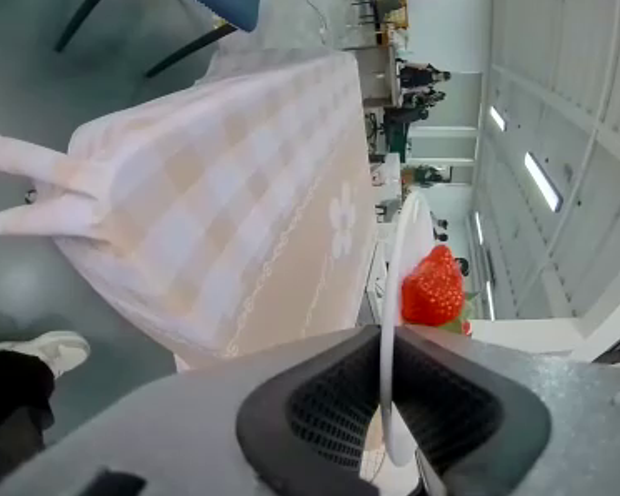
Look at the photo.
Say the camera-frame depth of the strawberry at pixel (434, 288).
0.4 ft
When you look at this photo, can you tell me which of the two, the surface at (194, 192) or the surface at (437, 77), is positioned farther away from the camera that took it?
The surface at (437, 77)
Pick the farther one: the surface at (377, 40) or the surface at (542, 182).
The surface at (377, 40)
